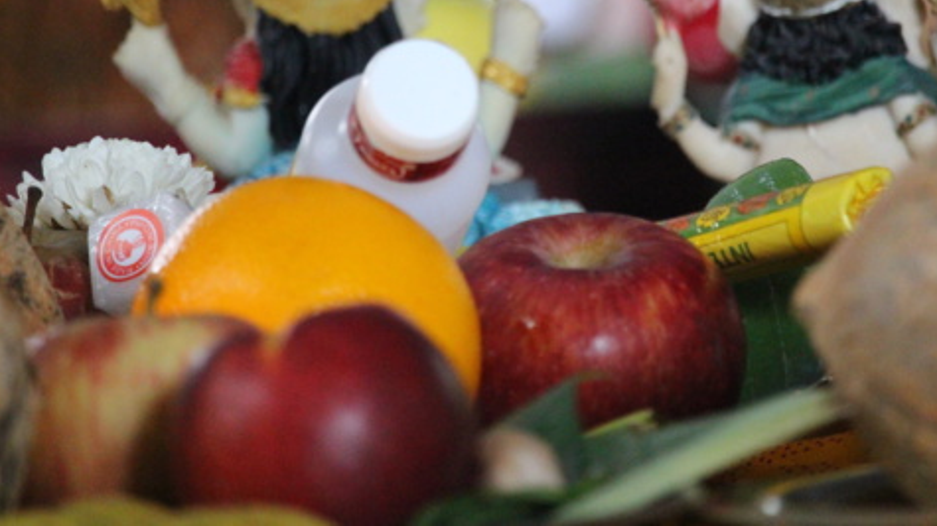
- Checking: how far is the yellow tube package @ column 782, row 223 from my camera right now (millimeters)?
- 587 millimeters
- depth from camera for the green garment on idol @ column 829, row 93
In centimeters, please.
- 72.5 centimeters
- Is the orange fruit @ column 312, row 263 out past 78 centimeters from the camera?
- nope
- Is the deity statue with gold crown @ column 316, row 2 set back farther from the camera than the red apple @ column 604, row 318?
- yep
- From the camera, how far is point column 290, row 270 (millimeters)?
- 511 millimeters
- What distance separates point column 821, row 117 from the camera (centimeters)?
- 72.3 centimeters
